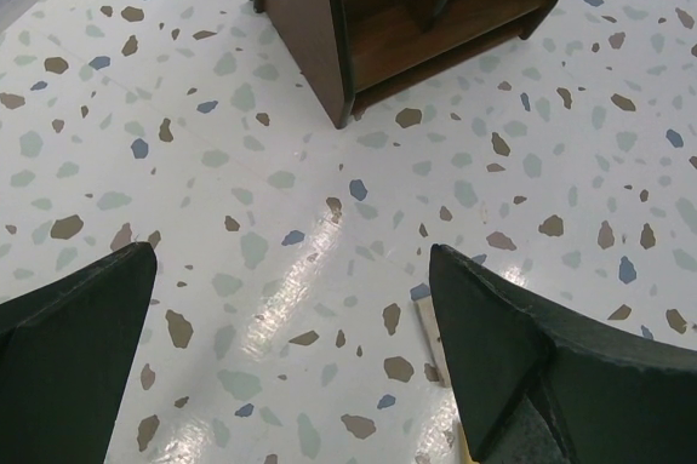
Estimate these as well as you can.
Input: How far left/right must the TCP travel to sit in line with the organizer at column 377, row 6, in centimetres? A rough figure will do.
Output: 5 centimetres right
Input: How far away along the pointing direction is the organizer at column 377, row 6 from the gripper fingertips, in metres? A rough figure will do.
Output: 0.22 metres
